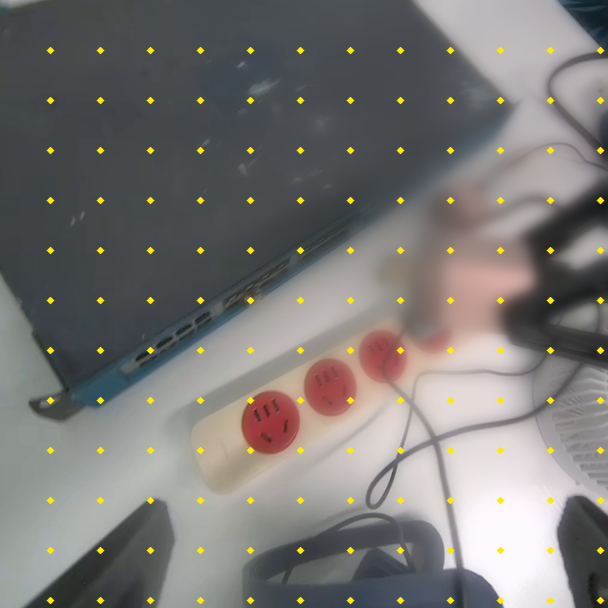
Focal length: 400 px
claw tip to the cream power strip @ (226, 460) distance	18.5 centimetres
